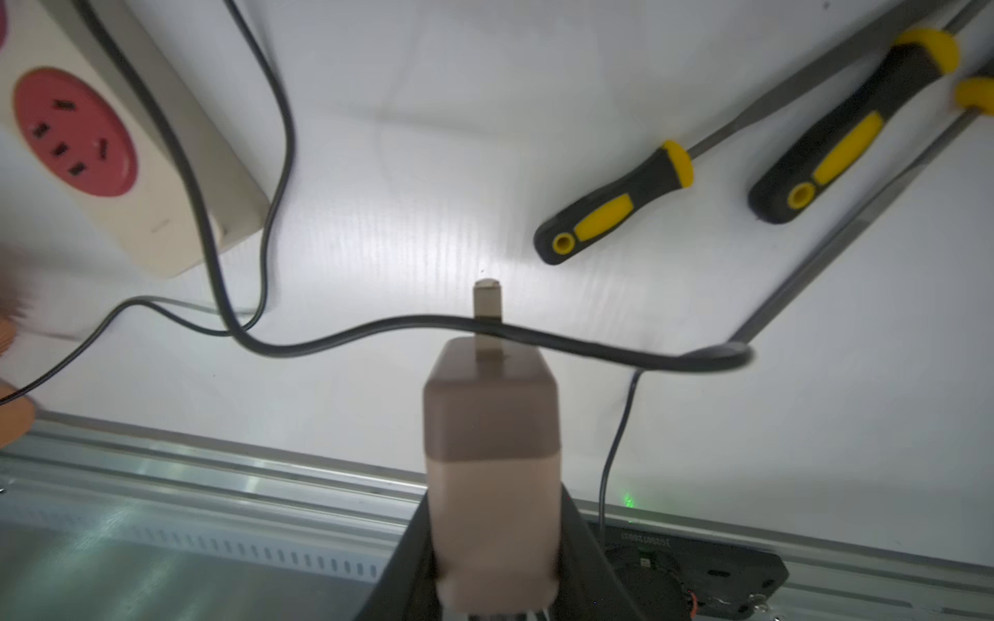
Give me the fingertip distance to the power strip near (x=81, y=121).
Around 17.9 cm.

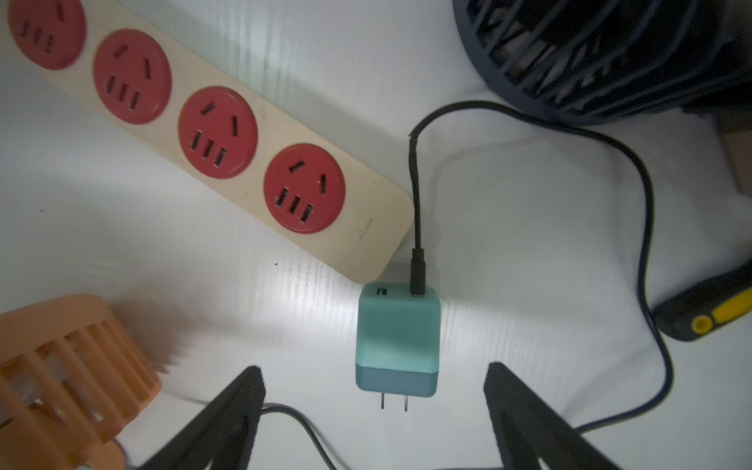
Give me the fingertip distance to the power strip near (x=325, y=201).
Around 7.1 cm.

